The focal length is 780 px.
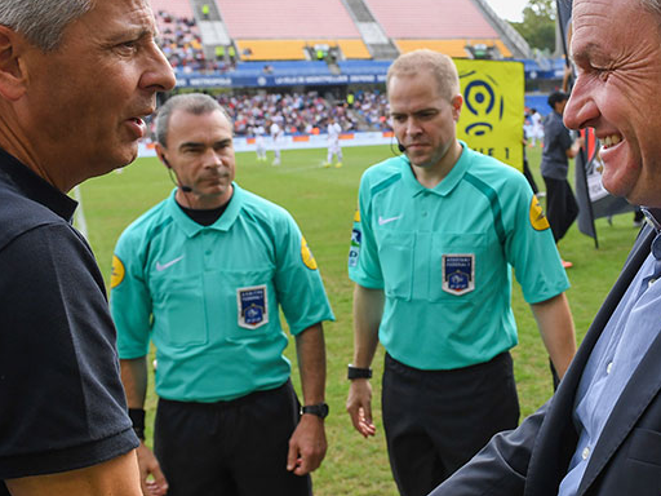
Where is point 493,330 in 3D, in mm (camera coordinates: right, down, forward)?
(775, 390, 3642)

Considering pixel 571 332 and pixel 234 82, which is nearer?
pixel 571 332

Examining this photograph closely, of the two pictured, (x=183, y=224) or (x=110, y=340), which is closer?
(x=110, y=340)

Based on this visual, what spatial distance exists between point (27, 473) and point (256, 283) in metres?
2.30

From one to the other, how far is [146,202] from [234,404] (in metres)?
16.2

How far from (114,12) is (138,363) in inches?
93.3

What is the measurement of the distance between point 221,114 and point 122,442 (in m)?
2.55

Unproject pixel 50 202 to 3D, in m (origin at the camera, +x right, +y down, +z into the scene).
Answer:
(-0.60, -0.10, 1.78)

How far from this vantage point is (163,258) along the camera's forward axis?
3.74m

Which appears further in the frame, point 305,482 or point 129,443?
point 305,482

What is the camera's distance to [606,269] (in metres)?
10.5

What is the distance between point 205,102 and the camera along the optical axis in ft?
12.7

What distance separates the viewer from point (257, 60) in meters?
54.6

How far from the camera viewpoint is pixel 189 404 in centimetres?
366

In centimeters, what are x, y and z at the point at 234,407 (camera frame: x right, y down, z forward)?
(-43, 73, 364)

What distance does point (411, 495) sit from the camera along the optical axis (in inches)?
149

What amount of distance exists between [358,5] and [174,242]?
6145cm

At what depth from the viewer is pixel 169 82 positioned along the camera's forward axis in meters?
2.01

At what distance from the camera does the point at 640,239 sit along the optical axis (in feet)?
6.23

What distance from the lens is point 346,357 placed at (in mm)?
8052

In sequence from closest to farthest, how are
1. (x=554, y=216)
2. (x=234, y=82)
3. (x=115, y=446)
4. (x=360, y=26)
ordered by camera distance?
(x=115, y=446), (x=554, y=216), (x=234, y=82), (x=360, y=26)

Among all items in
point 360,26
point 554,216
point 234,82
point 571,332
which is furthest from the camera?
point 360,26

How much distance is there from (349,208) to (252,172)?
33.5 feet
